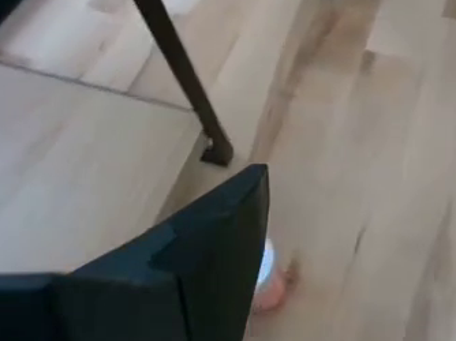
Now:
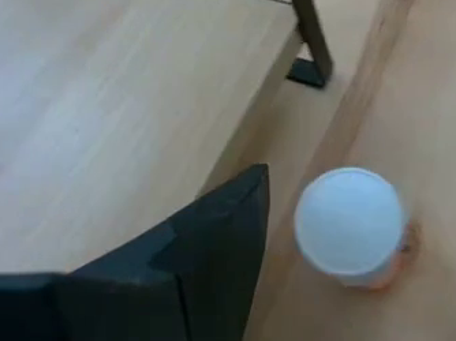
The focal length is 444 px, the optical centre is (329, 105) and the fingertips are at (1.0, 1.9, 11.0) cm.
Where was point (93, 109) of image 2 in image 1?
[46, 198]
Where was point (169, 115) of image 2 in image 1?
[110, 200]
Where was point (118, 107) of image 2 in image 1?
[69, 195]
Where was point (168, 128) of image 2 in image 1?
[110, 210]
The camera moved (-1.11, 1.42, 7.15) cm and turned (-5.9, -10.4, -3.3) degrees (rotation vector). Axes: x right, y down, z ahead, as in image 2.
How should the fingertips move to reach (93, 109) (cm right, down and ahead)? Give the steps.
In image 1: (46, 198)
Lens distortion: small
Without the rotation = (46, 198) rotated by (5.9, 10.4, 3.3) degrees = (148, 132)
Shift in x = 148 - 93 = 55 px
Pixels from centre = 148 - 329 = -181 px
Depth = (focal length * move right - pixels from centre * move ahead) / shift = (444 * (-1.11) - (-181) * 7.15) / 55 = (-492.84 - (-1294.15)) / 55 = 801.31 / 55 = 14.6 cm
Right of the camera = (x - centre x) * depth / focal length = (93 - 329) * 14.6 / 444 = -7.8 cm
Down from the camera = (y - centre y) * depth / focal length = (109 - 105) * 14.6 / 444 = 0.1 cm
From the fingertips = (right, down, depth) - fingertips = (-7.8, 0.1, 14.6) - (1.0, 1.9, 11.0) = (-8.8, -1.8, 3.6) cm
Is that point where the fingertips would close? no
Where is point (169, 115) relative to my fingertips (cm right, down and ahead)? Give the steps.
In image 1: (110, 200)
Lens distortion: small, but the parallax is too slight for a reliable depth
Depth ~ 14.5 cm
Right of the camera = (x - centre x) * depth / focal length = (169 - 329) * 14.5 / 444 = -5.2 cm
Down from the camera = (y - centre y) * depth / focal length = (115 - 105) * 14.5 / 444 = 0.3 cm
From the fingertips = (right, down, depth) - fingertips = (-5.2, 0.3, 14.5) - (1.0, 1.9, 11.0) = (-6.2, -1.6, 3.5) cm
Is that point where the fingertips would close? no
